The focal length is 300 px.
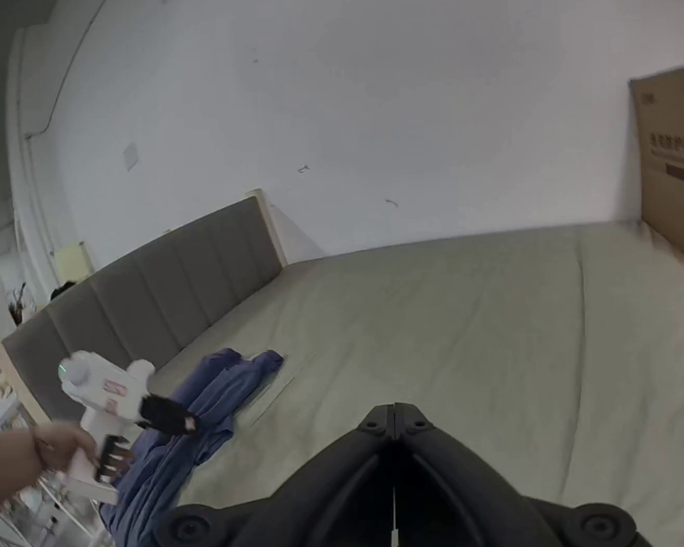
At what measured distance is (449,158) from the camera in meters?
0.91

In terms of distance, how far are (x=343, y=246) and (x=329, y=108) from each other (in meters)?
0.56

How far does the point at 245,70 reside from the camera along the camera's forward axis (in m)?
1.09

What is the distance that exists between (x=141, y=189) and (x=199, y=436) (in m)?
1.97

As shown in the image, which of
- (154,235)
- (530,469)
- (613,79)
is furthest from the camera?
(154,235)

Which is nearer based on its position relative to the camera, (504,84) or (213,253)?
(504,84)

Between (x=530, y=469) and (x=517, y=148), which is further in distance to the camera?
(x=517, y=148)

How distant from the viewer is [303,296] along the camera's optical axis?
94.7cm

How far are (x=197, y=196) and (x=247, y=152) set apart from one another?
18.86 inches

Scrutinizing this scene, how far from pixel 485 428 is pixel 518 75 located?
38.76 inches

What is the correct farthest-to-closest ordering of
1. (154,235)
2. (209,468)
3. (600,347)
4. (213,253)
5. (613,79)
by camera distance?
(154,235)
(213,253)
(613,79)
(209,468)
(600,347)

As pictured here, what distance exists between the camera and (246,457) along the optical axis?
1.298 feet

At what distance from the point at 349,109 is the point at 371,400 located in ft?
3.21

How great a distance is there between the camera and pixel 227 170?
1359 millimetres

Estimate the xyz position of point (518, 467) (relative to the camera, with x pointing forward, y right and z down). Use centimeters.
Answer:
(23.9, 18.7, 21.7)

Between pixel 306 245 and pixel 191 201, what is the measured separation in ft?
2.66

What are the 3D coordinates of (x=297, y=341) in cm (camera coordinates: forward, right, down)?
(68.5, -10.8, 15.9)

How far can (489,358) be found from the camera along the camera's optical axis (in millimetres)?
416

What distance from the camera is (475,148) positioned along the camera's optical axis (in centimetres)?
85.7

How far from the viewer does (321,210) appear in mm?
1228

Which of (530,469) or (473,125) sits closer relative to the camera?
(530,469)

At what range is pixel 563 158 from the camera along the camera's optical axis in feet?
2.39

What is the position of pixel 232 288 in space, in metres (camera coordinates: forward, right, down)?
(1.115, -0.429, 0.056)
